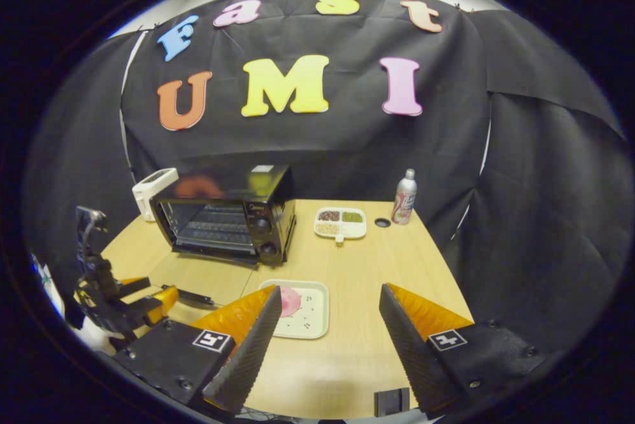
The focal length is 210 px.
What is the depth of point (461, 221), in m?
0.892
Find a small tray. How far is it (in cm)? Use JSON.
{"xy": [347, 229], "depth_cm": 59.3}
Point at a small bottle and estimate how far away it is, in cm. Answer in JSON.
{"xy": [407, 186], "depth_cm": 57.3}
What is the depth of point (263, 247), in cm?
42.6
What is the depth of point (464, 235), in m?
0.856
